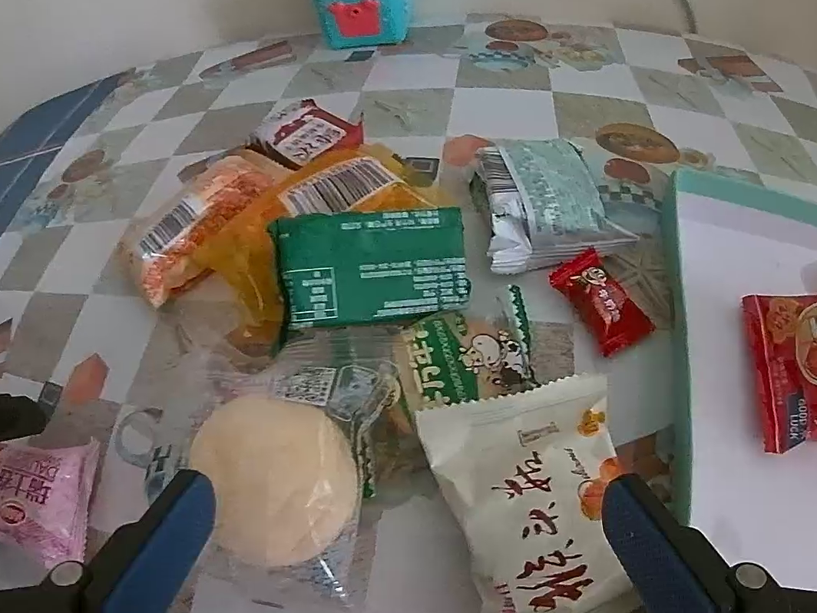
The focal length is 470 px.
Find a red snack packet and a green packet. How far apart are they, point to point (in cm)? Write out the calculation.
Red snack packet: pixel (598, 298), depth ≈ 17.5 cm
Green packet: pixel (389, 263), depth ≈ 17.2 cm
Difference in the image plane ≈ 8.3 cm
Depth difference = 17.5 - 17.2 = 0.3 cm
Distance = √(difference in the image plane² + depth difference²) = √(8.3² + 0.3²) = 8.3 cm
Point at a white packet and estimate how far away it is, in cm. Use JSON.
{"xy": [521, 468], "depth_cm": 13.7}
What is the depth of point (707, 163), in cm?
22.8
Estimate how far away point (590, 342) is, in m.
0.18
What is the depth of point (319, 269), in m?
0.17
